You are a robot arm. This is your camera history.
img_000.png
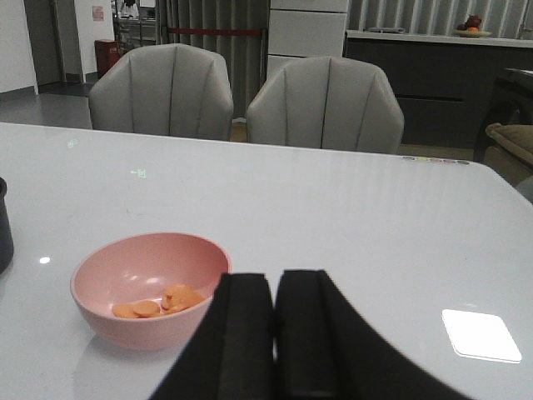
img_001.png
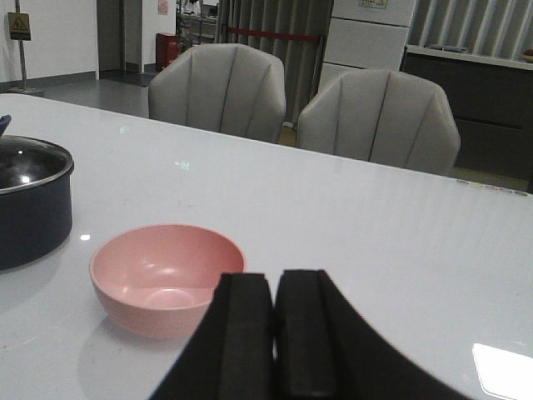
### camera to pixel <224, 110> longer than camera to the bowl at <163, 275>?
Yes

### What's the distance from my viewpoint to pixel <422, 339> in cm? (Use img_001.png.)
Depth: 39.9 cm.

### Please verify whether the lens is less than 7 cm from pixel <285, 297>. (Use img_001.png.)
No

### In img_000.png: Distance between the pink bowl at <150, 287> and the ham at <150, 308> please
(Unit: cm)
Roughly 2.9 cm.

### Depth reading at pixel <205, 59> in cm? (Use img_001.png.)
146.8 cm from the camera.

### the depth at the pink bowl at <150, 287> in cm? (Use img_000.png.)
The pink bowl at <150, 287> sits about 40.9 cm away.

